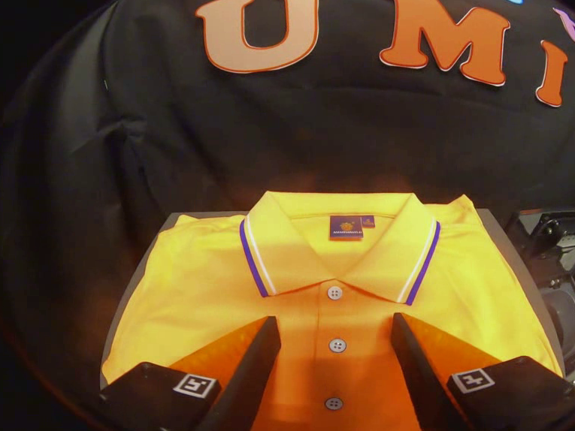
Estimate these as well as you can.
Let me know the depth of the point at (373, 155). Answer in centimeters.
60.4 centimeters.
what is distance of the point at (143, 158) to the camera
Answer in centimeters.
64.9 centimeters.
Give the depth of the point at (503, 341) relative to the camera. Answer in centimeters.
9.9 centimeters.
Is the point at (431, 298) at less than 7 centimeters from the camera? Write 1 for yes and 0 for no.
0
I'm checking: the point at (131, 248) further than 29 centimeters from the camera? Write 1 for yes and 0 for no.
1
